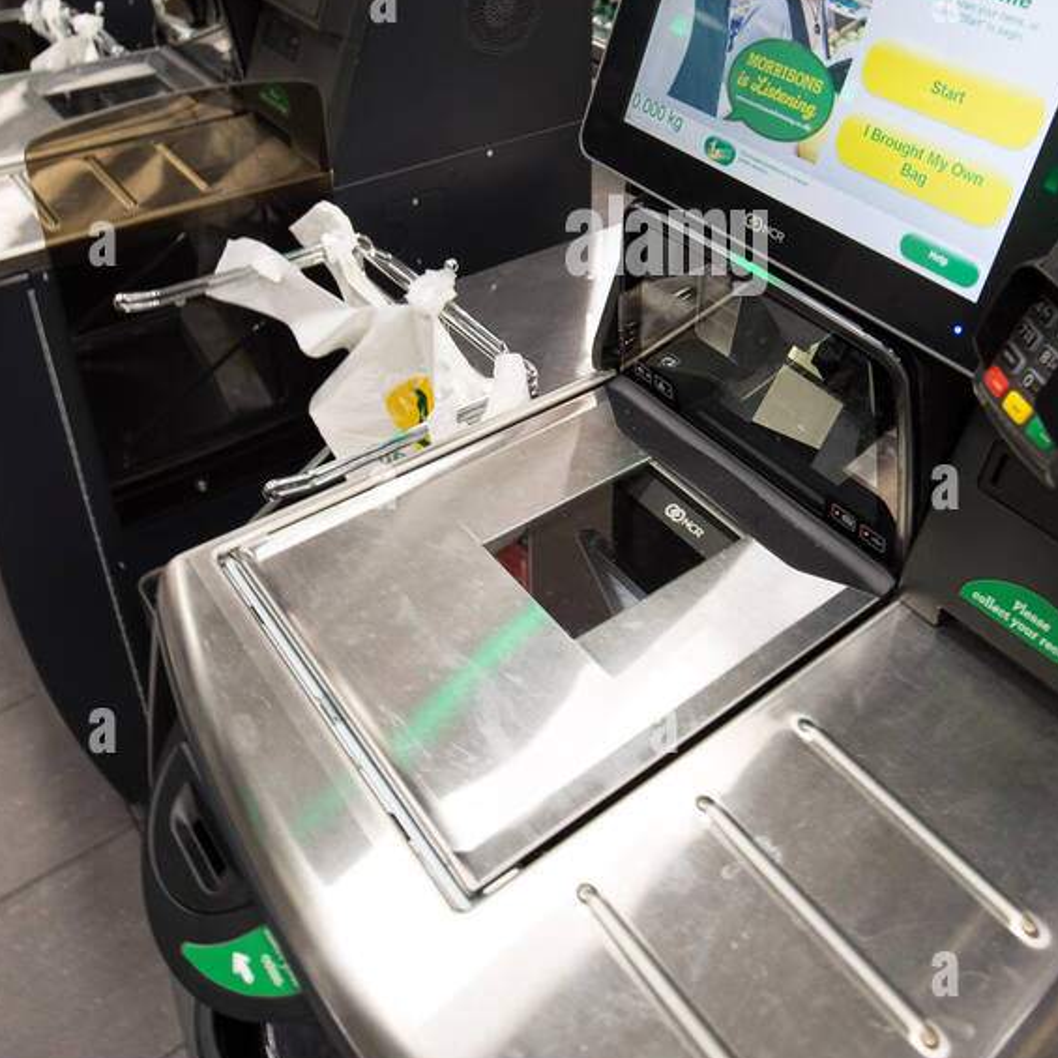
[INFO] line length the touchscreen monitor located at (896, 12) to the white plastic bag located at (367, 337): 54.6 cm
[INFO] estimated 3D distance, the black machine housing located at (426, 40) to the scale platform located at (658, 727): 72.8 cm
